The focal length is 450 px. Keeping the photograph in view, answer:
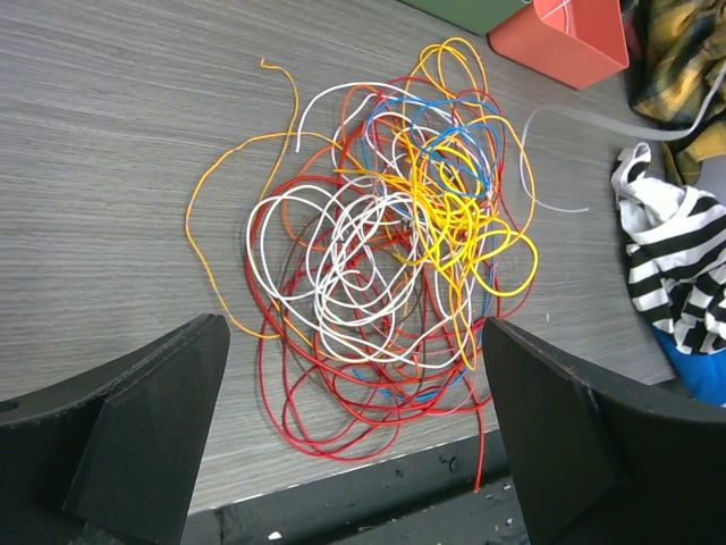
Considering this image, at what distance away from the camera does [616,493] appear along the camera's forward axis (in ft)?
0.241

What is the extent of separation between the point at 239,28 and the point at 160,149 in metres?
0.111

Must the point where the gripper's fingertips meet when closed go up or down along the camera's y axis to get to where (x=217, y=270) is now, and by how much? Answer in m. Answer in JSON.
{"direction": "up", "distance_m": 0.021}

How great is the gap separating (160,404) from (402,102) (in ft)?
1.125

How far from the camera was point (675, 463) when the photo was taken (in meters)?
0.060

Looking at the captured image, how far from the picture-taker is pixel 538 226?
0.474 m

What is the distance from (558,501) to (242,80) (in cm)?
30.7

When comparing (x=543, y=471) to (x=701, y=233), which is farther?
(x=701, y=233)

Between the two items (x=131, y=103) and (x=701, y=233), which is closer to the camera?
(x=131, y=103)

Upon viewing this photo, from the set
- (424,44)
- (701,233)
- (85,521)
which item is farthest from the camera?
(701,233)

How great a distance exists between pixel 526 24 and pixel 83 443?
499 millimetres

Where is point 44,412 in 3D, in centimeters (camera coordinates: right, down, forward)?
(-5.1, 2.2, 7.0)

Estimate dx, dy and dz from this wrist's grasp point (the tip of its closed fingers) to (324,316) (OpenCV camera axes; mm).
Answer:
(-23, 9, 147)

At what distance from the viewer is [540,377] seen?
104 millimetres

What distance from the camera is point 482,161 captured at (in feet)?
1.419

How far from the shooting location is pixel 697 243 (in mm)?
528

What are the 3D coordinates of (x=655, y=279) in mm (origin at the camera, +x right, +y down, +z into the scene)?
(359, 6, 544)

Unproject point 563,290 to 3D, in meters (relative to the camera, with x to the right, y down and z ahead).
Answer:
(0.217, 0.016, 0.484)

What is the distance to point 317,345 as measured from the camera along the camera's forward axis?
30.4 cm

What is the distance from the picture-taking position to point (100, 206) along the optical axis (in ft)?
0.812

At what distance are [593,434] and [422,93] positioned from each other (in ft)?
1.235

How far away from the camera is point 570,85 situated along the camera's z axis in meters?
0.548

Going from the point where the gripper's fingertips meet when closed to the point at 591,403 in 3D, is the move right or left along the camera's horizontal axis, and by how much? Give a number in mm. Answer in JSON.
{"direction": "right", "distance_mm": 46}

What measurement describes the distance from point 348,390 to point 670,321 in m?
0.451

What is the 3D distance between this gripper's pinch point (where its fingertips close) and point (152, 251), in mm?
166

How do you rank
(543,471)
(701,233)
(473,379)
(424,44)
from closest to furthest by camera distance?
(543,471) < (473,379) < (424,44) < (701,233)

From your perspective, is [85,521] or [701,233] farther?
[701,233]
